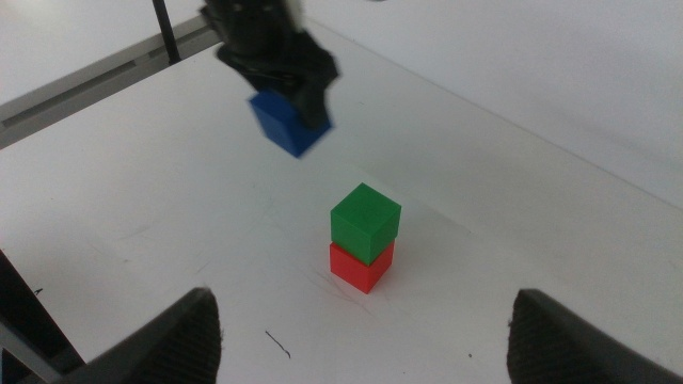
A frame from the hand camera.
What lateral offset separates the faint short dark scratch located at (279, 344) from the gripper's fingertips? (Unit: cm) left by 7.1 centimeters
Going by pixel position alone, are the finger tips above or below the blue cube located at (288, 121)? below
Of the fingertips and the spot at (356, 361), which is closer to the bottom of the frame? the spot at (356, 361)
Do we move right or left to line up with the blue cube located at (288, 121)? left
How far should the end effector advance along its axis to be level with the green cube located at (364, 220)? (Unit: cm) approx. 31.8 centimeters
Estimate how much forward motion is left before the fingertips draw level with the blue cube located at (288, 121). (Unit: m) approx. 0.292 meters
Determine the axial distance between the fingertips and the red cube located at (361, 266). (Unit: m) approx. 0.329 meters
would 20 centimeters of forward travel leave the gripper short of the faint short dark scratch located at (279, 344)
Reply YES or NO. YES
